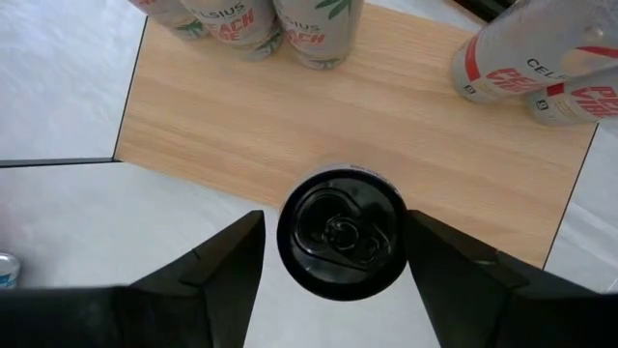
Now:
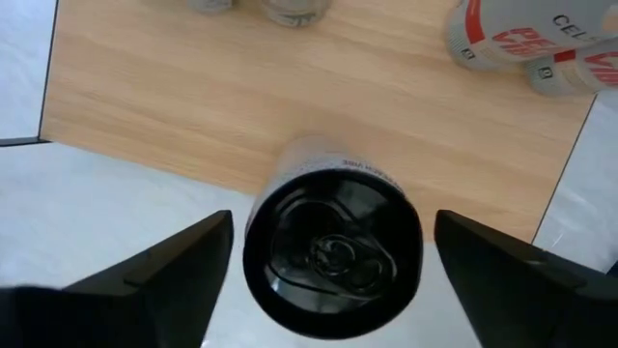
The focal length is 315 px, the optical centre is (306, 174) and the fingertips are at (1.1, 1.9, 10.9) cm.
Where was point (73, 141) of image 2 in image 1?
[140, 162]
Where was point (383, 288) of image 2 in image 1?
[381, 263]
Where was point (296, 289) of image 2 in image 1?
[315, 260]
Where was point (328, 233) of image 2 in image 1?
[339, 217]
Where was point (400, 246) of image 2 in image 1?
[393, 230]
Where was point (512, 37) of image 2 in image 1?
[500, 75]
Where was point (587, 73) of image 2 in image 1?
[575, 105]
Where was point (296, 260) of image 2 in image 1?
[315, 237]
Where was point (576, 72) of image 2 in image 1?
[567, 104]
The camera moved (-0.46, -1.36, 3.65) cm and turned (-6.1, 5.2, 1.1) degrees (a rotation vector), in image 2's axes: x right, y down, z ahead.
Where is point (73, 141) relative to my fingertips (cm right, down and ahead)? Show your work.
In image 1: (140, 162)
Lens distortion: small
With the camera's turn undone = (140, 162) rotated by (6.1, -5.2, -1.1) degrees = (99, 130)
Disparity in x = 99 - 73 = 26 px
Pixels from centre = 99 - 306 = -207 px
Depth = (focal length * move right - pixels from centre * move ahead) / disparity = (315 * (-0.46) - (-207) * 3.65) / 26 = (-144.9 - (-755.55)) / 26 = 610.65 / 26 = 23.5 cm
Right of the camera ≈ -17.6 cm
Down from the camera ≈ -2.5 cm
Offset = (right, down, depth) - fingertips = (-17.6, -2.5, 23.5) - (1.1, 1.9, 10.9) = (-18.7, -4.4, 12.6) cm
If I closed now, would that point be between the fingertips? no
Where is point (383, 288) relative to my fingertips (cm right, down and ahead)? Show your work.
In image 1: (381, 263)
Lens distortion: small
With the camera's turn undone = (381, 263) rotated by (6.1, -5.2, -1.1) degrees = (351, 225)
Disparity in y = 225 - 288 = -63 px
Pixels from centre = 225 - 174 = 51 px
Depth = (focal length * move down - pixels from centre * move ahead) / disparity = (315 * (-1.36) - 51 * 3.65) / (-63) = (-428.4 - 186.15) / (-63) = -614.55 / (-63) = 9.8 cm
Right of the camera = (x - centre x) * depth / focal length = (383 - 306) * 9.8 / 315 = 2.4 cm
Down from the camera = (y - centre y) * depth / focal length = (288 - 174) * 9.8 / 315 = 3.5 cm
Offset = (right, down, depth) - fingertips = (2.4, 3.5, 9.8) - (1.1, 1.9, 10.9) = (1.3, 1.6, -1.1) cm
If I closed now, would that point be between the fingertips? maybe
